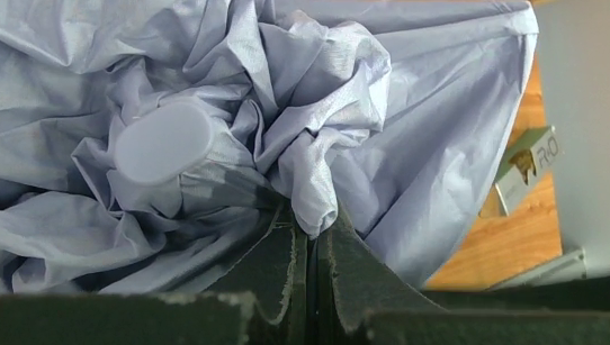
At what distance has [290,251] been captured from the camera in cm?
9.7

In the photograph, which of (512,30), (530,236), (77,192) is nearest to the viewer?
(77,192)

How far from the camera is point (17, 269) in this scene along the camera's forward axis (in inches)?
5.21

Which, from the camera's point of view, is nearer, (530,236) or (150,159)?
(150,159)

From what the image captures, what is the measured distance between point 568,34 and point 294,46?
802mm

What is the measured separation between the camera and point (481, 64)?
0.555 ft

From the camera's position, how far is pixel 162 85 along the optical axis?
126mm

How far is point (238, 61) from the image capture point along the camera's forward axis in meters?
0.117

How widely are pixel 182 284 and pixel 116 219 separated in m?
0.024

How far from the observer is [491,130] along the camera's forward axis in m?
0.167

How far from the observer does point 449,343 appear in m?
0.033

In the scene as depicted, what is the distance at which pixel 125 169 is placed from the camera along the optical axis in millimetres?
111

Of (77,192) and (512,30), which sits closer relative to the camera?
(77,192)

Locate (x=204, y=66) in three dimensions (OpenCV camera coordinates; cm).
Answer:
(-2.5, -2.7, 12.1)

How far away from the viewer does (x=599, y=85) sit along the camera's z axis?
0.737 metres

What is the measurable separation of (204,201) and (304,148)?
0.101 ft

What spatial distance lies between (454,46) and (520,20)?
0.085 feet

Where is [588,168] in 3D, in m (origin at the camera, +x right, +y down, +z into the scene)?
(0.457, -0.007, 0.768)

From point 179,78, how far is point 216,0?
22mm

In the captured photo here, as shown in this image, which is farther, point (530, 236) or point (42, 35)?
point (530, 236)

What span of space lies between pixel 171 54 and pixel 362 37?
0.159 ft

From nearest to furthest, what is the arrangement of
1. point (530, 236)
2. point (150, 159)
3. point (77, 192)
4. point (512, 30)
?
point (150, 159), point (77, 192), point (512, 30), point (530, 236)

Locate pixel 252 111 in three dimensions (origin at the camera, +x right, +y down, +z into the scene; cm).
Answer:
(-1.3, -1.5, 12.0)
